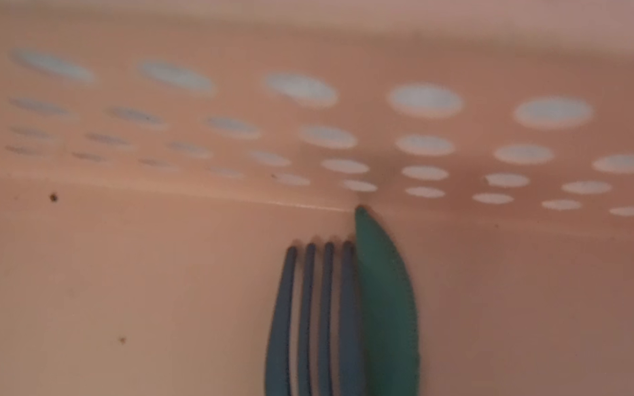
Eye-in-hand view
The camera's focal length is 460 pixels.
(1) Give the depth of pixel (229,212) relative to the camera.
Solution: 0.125 m
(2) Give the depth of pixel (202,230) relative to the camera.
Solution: 0.126 m
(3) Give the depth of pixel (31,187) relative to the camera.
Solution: 0.137 m
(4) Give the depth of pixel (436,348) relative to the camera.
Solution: 0.109 m
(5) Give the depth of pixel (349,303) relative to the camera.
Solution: 0.106 m
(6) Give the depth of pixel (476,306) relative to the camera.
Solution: 0.108 m
